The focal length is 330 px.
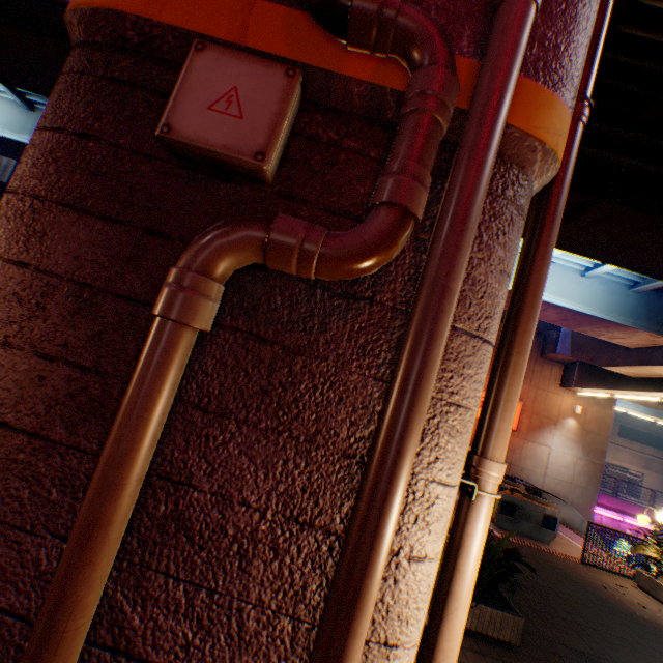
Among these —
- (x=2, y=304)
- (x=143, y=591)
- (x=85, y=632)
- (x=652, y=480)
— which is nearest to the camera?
(x=85, y=632)

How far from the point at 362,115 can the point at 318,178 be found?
18.2 inches

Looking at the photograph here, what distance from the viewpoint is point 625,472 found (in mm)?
42531

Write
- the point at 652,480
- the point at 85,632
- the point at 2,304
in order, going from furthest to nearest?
the point at 652,480 > the point at 2,304 > the point at 85,632

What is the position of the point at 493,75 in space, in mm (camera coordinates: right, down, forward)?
(776, -1227, 1587)

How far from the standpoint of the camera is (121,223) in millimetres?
1824

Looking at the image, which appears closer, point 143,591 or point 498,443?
point 143,591

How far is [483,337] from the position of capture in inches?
71.9

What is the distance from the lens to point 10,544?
5.29ft

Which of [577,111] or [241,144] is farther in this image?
[577,111]

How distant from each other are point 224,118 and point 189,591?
2.35 m

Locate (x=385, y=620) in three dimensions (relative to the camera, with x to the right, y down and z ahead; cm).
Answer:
(26, 139, 160)

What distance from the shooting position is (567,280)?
1169 cm

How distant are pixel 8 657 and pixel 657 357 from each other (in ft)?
55.5

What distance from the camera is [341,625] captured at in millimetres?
1275

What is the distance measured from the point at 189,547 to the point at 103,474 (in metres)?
0.59

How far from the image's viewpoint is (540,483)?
1812 cm

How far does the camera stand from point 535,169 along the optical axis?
1958 mm

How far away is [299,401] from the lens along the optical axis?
171cm

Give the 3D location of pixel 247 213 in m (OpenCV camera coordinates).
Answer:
(-0.47, -0.65, 1.84)

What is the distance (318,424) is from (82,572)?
1.10 m

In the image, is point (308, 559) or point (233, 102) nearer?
point (308, 559)

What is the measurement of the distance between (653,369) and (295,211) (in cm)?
1642
